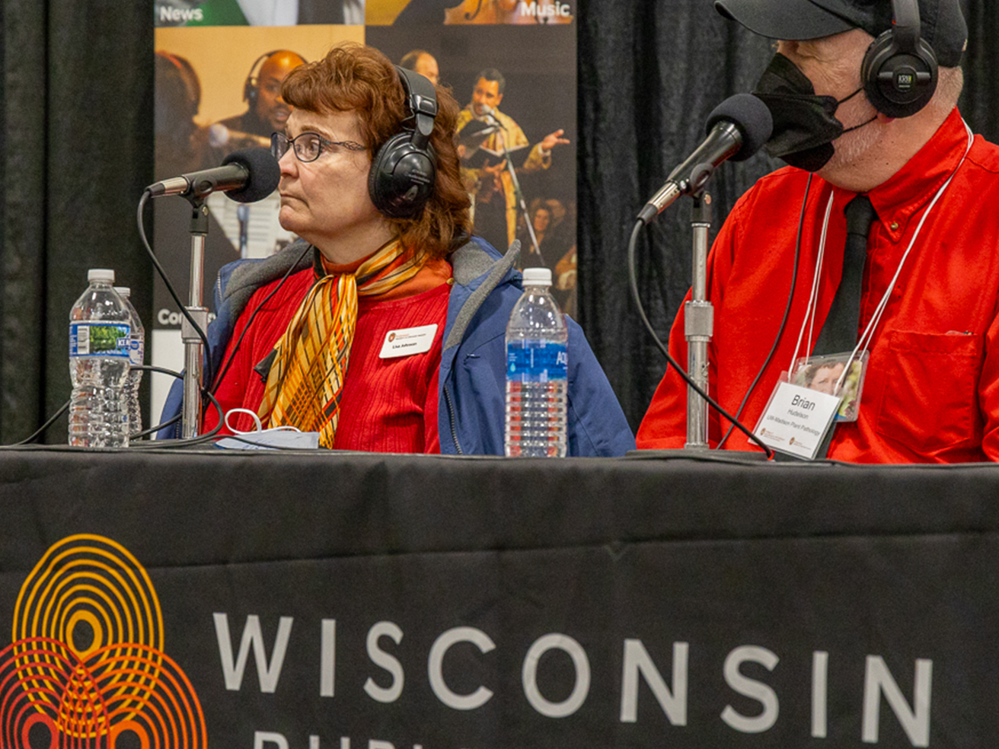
Operator: Report the longest visible dimension of the plastic water bottle at (536, 372). [metres] Answer in a sentence.
Robot: The length of the plastic water bottle at (536, 372) is about 0.20 meters.
Operator: I'd like to know the width of the plastic water bottle at (536, 372). [metres] Answer in a sentence.
Robot: From the image, the width of the plastic water bottle at (536, 372) is estimated at 0.06 meters.
Operator: What's the end-to-end length of the microphone stand at (699, 326)? [metres] Answer in a sentence.
Robot: Along its longest axis, the microphone stand at (699, 326) measures 0.25 meters.
Operator: Which is nearer in depth, the orange and yellow scarf at (327, 341) or the plastic water bottle at (536, 372)? Answer in a sentence.
Robot: Of the orange and yellow scarf at (327, 341) and the plastic water bottle at (536, 372), the one in front from the camera's view is the plastic water bottle.
Operator: Measure the straight-line distance from the plastic water bottle at (536, 372) to the microphone stand at (699, 326). [metres] Answer in a sentence.
Robot: The plastic water bottle at (536, 372) and the microphone stand at (699, 326) sit about 0.24 meters from each other.
